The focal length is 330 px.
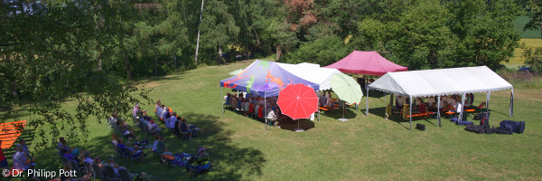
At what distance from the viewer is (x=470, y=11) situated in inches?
1032

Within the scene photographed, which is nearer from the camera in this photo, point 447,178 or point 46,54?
point 46,54

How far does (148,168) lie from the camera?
10.0 m

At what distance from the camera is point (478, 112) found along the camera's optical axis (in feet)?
55.2

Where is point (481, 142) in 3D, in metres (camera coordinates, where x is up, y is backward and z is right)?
(-1.89, -11.97, 7.65)

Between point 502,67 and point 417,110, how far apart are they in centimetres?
1753

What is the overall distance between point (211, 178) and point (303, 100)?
5150 millimetres

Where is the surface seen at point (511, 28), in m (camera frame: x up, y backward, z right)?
(4.57, -24.28, 17.79)

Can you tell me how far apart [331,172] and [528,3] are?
1227 inches

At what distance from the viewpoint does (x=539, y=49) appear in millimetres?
25594

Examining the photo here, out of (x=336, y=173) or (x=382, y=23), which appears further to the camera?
(x=382, y=23)

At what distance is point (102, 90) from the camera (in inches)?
282

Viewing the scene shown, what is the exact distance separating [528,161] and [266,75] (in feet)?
33.1

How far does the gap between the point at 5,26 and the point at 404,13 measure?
2835 cm

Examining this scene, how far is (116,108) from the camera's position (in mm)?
7367

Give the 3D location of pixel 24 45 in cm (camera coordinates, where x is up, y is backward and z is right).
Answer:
(84, -618, -463)

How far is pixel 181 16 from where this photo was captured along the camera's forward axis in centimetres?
3603

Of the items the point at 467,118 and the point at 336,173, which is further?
the point at 467,118

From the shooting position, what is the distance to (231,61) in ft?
152

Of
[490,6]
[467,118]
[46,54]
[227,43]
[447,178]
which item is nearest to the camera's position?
[46,54]

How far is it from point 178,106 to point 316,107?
362 inches

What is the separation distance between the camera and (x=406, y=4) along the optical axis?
31.3 m

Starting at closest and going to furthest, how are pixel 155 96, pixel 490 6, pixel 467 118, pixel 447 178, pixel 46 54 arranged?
pixel 46 54, pixel 447 178, pixel 467 118, pixel 155 96, pixel 490 6
